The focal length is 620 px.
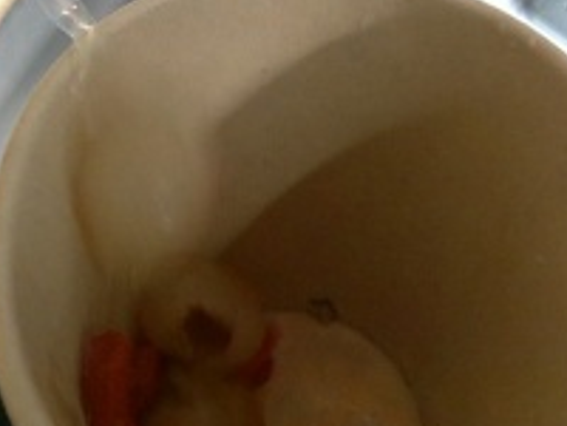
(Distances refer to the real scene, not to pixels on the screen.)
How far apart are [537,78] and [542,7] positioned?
1.397 meters

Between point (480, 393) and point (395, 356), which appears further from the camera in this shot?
point (395, 356)

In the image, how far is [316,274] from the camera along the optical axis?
15.9cm

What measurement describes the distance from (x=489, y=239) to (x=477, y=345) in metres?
0.022

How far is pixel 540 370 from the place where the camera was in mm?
91

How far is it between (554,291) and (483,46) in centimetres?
3.7

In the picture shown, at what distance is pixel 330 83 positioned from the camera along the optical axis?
0.108 metres

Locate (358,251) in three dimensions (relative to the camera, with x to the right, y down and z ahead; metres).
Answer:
(0.017, 0.009, 0.147)

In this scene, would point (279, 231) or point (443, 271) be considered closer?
point (443, 271)

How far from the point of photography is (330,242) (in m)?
0.149

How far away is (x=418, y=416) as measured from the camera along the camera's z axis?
146 millimetres

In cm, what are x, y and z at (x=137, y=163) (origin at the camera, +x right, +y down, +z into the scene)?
(-2.3, -0.8, 9.6)

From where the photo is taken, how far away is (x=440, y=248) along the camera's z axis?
0.409ft

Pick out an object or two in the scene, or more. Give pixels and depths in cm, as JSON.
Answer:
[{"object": "cup", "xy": [500, 225], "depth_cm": 10.2}]

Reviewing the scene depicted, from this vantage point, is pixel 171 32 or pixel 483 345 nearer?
pixel 171 32

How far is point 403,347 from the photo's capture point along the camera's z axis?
0.153 meters

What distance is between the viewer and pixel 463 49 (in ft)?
0.305

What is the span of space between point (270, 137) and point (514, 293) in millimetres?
52
